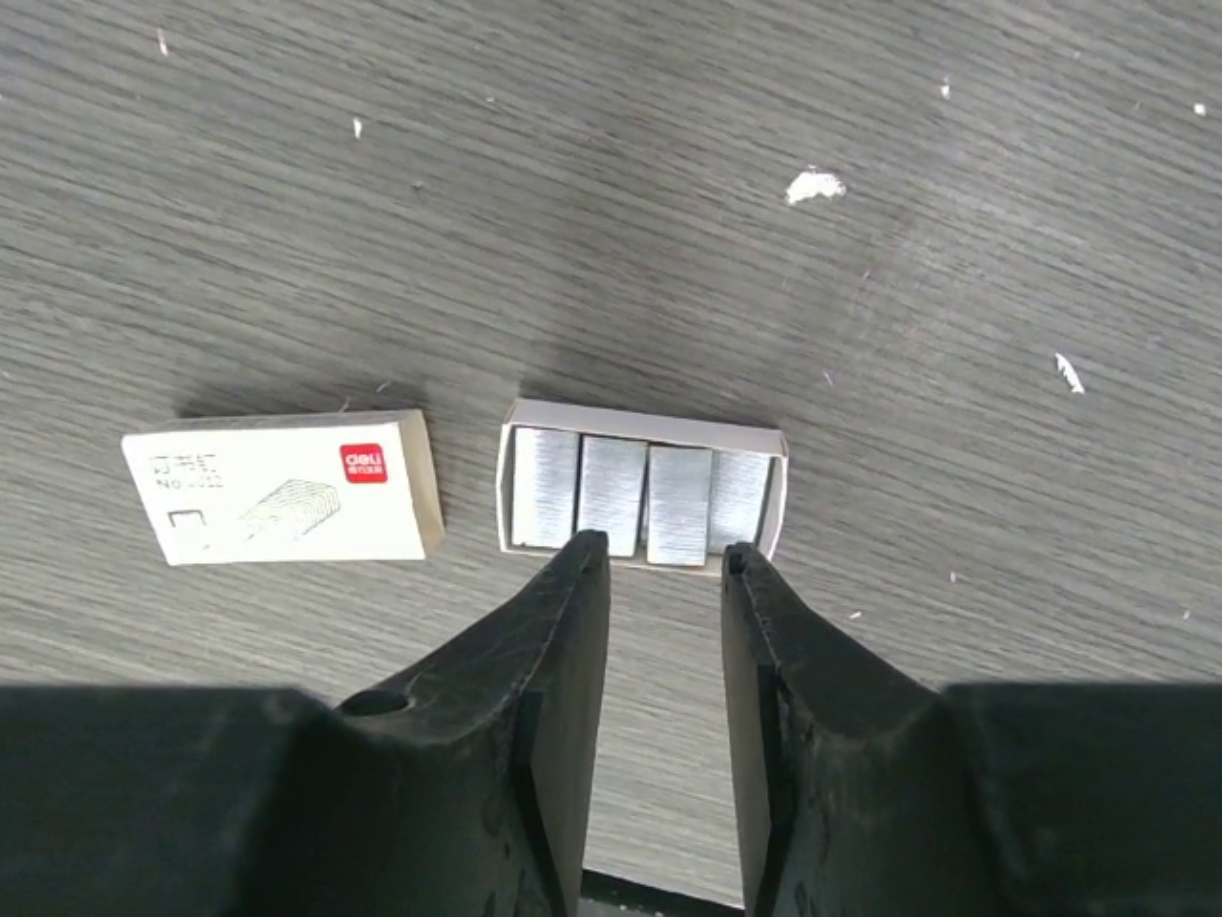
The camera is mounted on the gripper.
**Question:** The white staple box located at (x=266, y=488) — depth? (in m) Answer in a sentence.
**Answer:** The depth is 0.162m.

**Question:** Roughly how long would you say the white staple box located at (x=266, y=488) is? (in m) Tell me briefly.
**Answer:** Around 0.057m long.

